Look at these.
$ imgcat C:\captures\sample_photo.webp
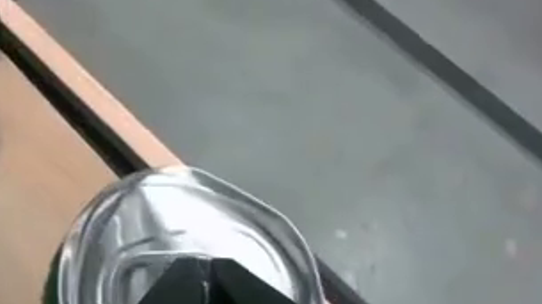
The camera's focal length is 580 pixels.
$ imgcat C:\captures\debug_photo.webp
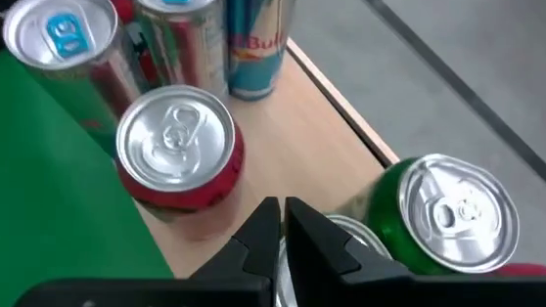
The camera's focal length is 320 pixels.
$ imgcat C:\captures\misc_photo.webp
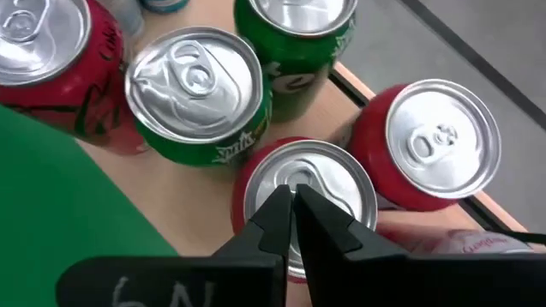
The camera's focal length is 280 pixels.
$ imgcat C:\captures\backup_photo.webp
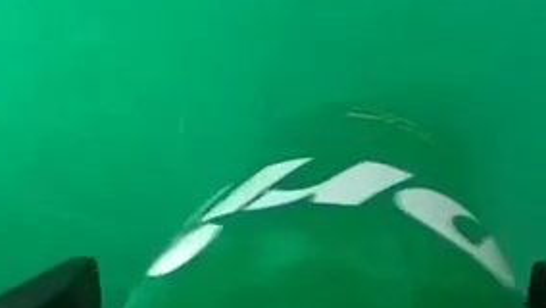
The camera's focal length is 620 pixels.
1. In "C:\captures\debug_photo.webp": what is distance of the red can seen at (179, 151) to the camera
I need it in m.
0.141
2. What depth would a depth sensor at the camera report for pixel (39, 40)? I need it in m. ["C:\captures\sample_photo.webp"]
0.321
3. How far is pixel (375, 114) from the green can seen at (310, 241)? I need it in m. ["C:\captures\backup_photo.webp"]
0.105
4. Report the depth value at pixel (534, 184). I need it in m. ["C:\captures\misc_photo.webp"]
1.196
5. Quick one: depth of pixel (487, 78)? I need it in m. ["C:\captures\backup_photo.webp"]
0.164
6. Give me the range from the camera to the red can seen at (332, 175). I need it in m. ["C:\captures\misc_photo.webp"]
0.116
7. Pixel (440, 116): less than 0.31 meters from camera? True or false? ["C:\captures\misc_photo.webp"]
True
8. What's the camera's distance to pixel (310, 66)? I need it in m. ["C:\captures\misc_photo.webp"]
0.142
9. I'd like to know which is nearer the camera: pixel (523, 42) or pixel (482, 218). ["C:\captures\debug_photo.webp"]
pixel (482, 218)
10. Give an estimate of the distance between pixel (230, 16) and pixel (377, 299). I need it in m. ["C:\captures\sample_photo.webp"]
0.752
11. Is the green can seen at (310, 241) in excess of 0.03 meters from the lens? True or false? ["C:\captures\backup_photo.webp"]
True
